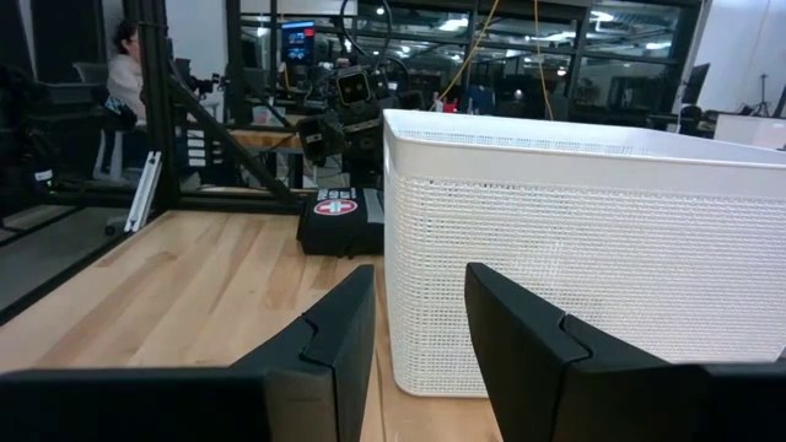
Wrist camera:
Please report the distance between the lens and the basket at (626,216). In centimetres, please.
Answer:
23.6 centimetres
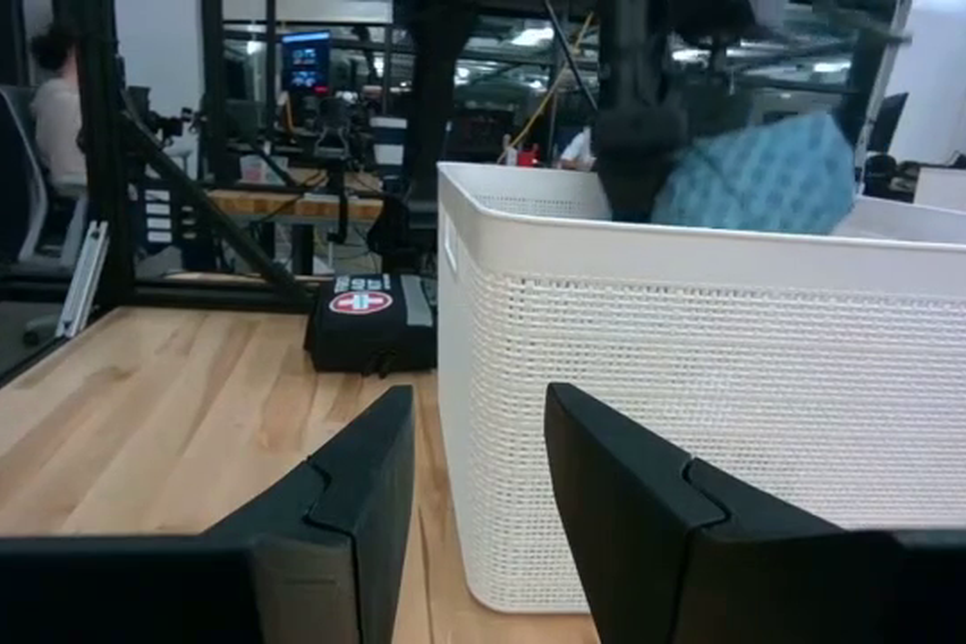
Please report the distance between the lens and the basket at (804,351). In centimetres, please.
Answer:
24.2 centimetres
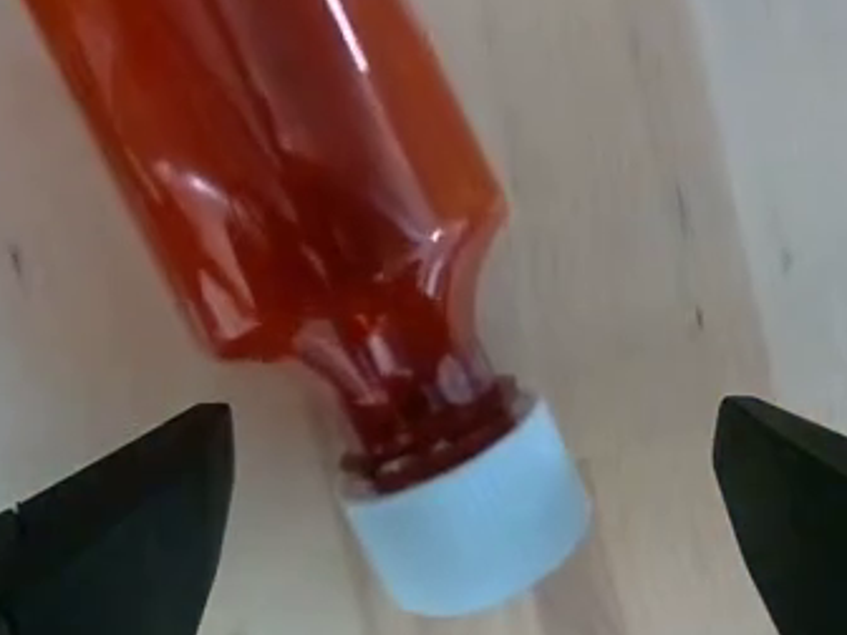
Please report the distance between the lens and the white cap. In centimetres, please.
Answer:
10.3 centimetres
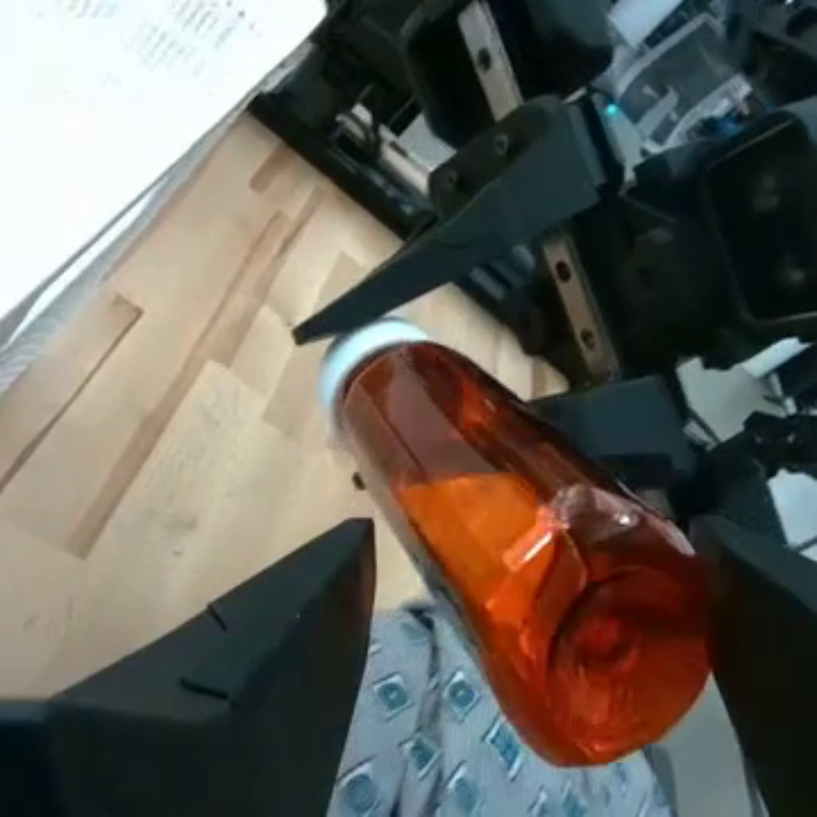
Please report the distance between the lens and the bottle. In centimetres, please.
Answer:
9.0 centimetres
